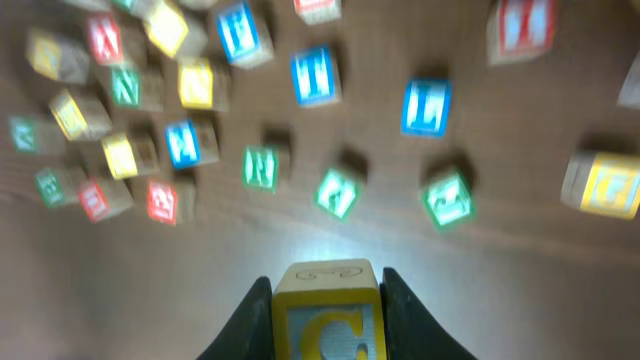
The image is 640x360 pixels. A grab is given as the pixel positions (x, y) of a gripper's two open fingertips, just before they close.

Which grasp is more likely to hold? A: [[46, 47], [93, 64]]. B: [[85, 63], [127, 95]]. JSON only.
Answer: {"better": "A", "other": "finger_hits_object"}

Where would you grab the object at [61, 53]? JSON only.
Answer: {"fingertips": [[67, 84], [75, 38]]}

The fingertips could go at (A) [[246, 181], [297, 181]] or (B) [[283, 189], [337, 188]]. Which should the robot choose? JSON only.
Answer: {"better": "A", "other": "finger_hits_object"}

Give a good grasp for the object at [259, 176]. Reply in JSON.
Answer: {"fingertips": [[260, 135], [280, 197]]}

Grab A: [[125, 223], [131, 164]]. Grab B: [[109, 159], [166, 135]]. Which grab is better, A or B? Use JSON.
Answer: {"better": "B", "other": "finger_hits_object"}

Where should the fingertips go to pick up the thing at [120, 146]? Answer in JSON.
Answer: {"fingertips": [[134, 184], [140, 125]]}

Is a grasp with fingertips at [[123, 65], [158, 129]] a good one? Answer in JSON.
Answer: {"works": false, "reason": "blocked"}

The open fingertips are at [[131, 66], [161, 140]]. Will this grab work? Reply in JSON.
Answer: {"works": false, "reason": "blocked"}

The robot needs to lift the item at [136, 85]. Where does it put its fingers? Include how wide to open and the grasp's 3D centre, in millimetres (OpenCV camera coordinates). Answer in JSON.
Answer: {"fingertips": [[152, 64], [159, 118]], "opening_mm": 49, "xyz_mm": [-151, -81, 303]}

